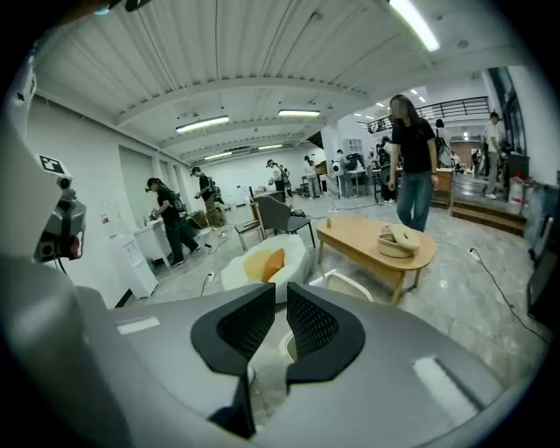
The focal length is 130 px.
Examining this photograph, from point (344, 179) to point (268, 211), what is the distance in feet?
10.88

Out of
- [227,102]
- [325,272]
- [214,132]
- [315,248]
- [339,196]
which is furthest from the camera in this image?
[339,196]

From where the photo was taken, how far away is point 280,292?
0.79 meters

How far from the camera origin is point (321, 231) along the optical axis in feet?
3.64

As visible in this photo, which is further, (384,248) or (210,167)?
(210,167)

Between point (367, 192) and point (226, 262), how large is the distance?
426.9 cm

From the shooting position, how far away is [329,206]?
3.26m

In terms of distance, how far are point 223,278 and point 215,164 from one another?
5014 millimetres

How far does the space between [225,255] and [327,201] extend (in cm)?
315.2

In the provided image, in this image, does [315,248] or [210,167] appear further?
[210,167]

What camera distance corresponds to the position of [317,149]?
507.9 centimetres

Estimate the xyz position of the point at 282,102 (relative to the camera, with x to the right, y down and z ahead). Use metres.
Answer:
(0.053, -2.961, 2.673)

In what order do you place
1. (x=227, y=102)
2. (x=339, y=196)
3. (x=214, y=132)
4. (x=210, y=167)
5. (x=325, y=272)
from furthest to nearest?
(x=210, y=167) > (x=339, y=196) > (x=214, y=132) > (x=227, y=102) > (x=325, y=272)

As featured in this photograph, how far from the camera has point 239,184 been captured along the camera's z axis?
195.49 inches

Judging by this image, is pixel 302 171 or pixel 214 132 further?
pixel 302 171

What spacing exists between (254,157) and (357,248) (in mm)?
5173

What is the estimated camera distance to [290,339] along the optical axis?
39.8 centimetres

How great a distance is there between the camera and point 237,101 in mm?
2271

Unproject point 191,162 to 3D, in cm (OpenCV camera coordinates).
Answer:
(-371.3, -242.6, 464.5)

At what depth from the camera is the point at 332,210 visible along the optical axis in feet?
9.73

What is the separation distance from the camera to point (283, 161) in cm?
503.6

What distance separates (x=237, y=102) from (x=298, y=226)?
3.07 meters

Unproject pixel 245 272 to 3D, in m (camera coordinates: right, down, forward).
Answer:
(-0.327, 0.493, 1.173)
